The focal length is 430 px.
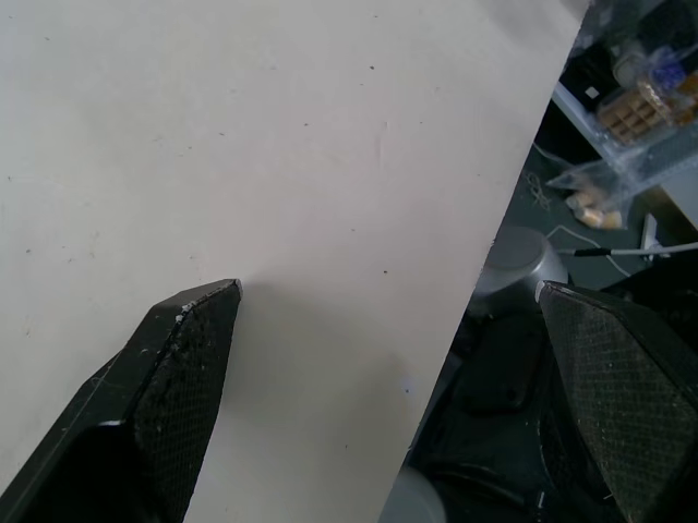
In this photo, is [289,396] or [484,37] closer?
[289,396]

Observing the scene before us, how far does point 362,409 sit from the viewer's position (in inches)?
4.10

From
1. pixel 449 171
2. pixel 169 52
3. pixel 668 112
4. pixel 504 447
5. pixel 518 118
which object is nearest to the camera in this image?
pixel 169 52

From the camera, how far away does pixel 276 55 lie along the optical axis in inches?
5.32

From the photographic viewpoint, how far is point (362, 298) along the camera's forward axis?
0.12m

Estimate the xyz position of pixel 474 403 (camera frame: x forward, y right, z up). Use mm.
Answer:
(273, 80, -90)

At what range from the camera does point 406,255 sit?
0.426ft

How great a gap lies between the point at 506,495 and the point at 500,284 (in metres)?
0.16

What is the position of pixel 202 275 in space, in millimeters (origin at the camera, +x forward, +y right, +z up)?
(97, -33, -3)

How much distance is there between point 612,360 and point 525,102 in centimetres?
17.4

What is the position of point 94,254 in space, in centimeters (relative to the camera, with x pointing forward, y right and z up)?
(8.9, -5.3, 0.2)

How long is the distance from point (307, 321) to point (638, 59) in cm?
145.0

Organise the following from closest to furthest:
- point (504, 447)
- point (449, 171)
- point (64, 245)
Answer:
point (64, 245), point (449, 171), point (504, 447)

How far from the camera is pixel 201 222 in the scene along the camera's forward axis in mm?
102

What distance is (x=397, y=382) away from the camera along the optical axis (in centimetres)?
11.1

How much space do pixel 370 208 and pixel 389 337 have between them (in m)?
0.04

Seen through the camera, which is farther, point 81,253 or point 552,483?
point 552,483

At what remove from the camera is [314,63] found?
0.14 meters

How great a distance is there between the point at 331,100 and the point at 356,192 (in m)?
0.03

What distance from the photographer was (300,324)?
0.342ft

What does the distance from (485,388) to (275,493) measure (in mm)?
219

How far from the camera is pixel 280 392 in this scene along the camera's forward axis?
0.314 feet

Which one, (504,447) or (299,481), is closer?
(299,481)
